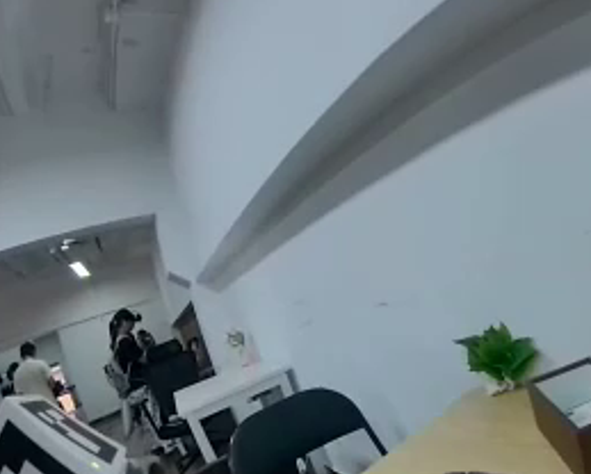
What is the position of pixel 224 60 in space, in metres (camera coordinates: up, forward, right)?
(0.815, 1.706, -0.372)

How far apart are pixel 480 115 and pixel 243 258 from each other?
1.950m

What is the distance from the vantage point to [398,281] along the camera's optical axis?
1004 millimetres

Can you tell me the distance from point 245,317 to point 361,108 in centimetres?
206.3

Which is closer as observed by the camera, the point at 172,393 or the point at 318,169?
the point at 318,169

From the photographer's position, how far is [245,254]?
238.1 centimetres

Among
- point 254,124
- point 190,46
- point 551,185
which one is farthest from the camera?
point 190,46

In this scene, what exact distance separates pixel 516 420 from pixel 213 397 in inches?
70.14

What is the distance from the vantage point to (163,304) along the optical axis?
6011 millimetres

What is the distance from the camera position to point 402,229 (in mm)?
958

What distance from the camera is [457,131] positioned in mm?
747

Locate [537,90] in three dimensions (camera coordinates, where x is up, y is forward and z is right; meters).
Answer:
(0.318, 0.552, 0.432)

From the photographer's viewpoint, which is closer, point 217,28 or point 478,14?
point 478,14

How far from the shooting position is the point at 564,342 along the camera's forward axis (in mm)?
518

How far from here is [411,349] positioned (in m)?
0.987

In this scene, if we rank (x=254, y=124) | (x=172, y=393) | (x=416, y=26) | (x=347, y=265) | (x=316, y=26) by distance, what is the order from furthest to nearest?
(x=172, y=393) → (x=254, y=124) → (x=347, y=265) → (x=316, y=26) → (x=416, y=26)

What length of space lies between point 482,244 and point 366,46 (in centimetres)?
52.3

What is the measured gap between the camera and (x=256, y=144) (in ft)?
4.565

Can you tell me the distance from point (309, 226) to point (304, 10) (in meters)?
0.790

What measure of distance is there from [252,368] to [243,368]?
157mm

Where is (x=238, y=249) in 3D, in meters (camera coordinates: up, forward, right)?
(-0.077, 2.413, -0.369)

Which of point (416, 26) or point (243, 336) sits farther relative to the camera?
point (243, 336)

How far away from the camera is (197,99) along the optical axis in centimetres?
226.4
